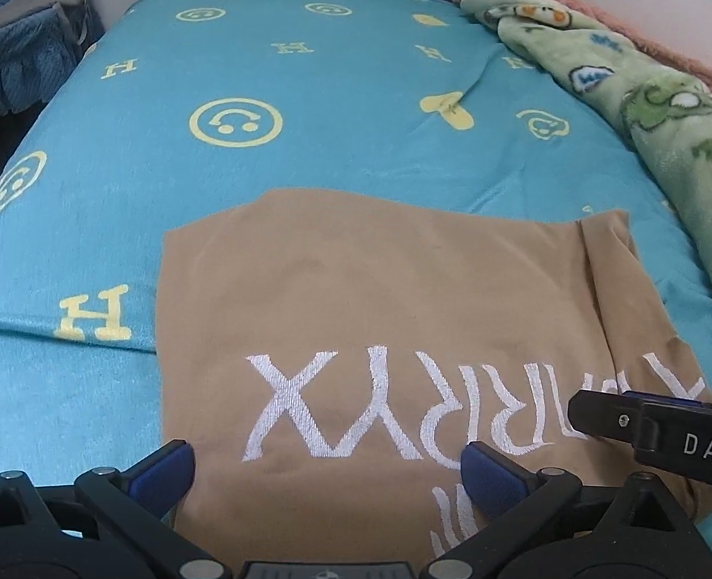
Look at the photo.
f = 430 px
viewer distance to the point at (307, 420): 143 mm
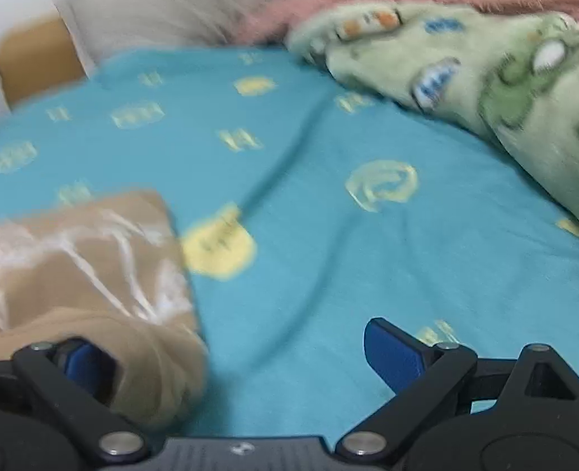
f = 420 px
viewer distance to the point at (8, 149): 539 mm
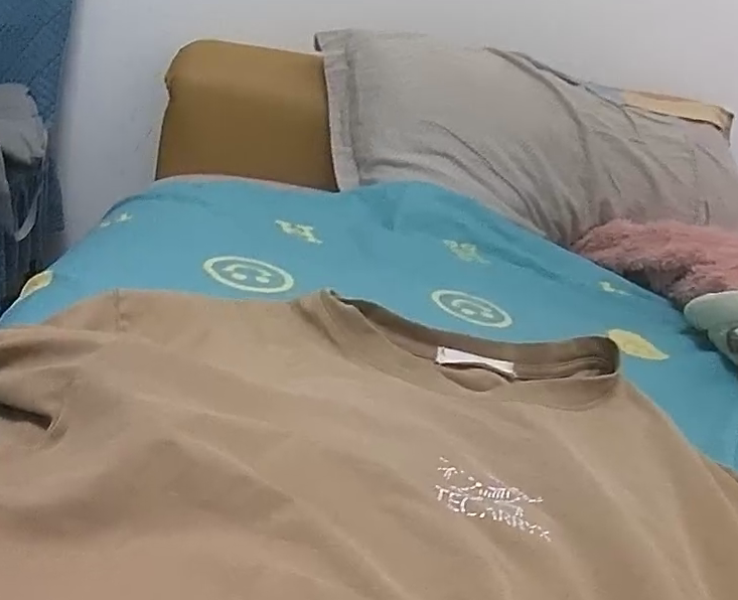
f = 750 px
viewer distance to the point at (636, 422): 472 mm
